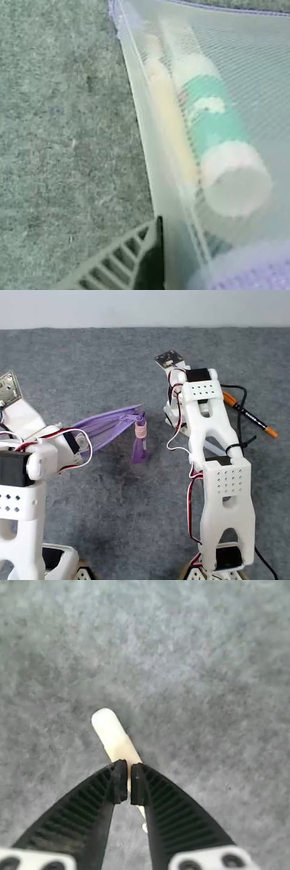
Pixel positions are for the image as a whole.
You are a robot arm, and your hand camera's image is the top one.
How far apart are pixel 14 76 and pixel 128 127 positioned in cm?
6.2

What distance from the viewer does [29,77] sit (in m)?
0.262

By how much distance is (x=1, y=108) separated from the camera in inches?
10.22

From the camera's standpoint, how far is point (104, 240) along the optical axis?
268mm

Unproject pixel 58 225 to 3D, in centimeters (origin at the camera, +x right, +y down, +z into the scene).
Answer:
(-4.4, 4.1, 26.3)

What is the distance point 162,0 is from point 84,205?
4.60 inches

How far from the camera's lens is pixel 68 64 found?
26.6cm

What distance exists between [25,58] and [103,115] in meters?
0.047

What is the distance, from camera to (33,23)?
0.263 metres

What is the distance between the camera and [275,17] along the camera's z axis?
0.286 metres

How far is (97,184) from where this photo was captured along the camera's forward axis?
0.877 ft

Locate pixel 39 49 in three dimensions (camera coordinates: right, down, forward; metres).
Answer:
(-0.053, -0.048, 0.263)

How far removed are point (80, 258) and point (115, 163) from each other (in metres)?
0.052

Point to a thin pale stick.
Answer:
[164, 112]

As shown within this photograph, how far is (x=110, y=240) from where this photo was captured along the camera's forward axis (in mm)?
268

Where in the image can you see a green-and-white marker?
(218, 132)
